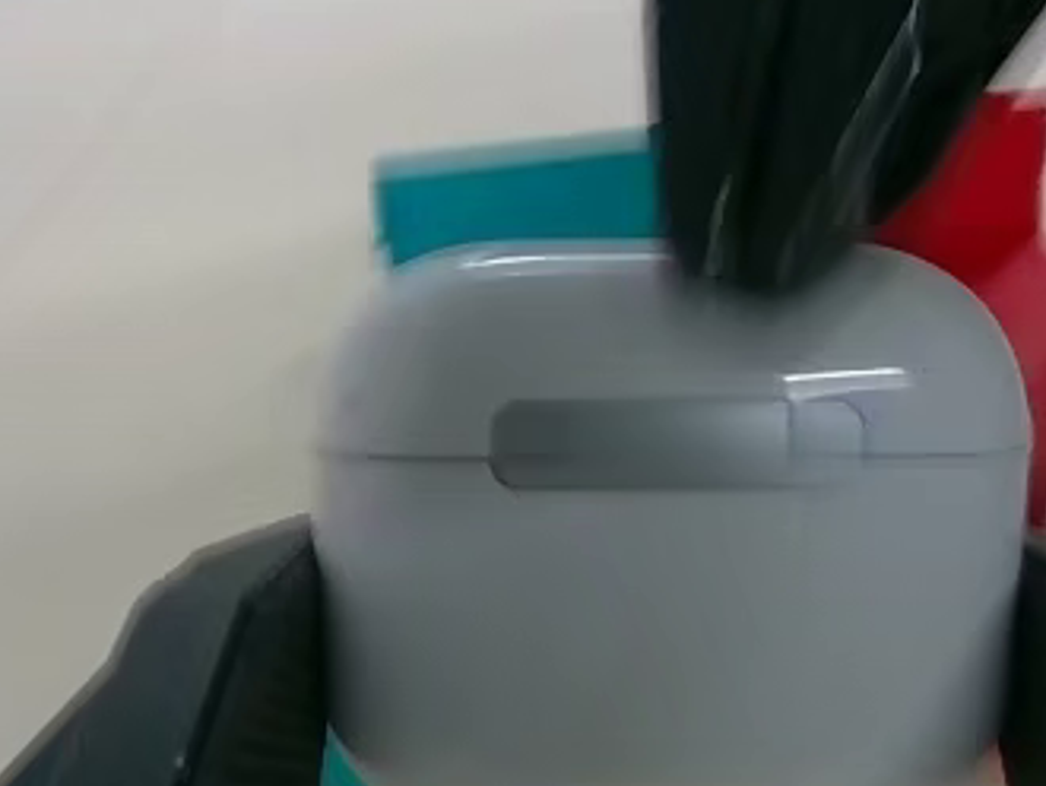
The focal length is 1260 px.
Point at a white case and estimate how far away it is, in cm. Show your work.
Pixel: (673, 543)
Endpoints: (318, 545), (1019, 545)
Size in the image = 1019 - 318 = 701 px
True size ≈ 5.0 cm
Depth = focal length × true size / size in the image = 1260 × 5.0 / 701 = 9.0 cm
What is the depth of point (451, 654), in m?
0.089
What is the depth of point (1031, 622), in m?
0.091
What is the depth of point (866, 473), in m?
0.085
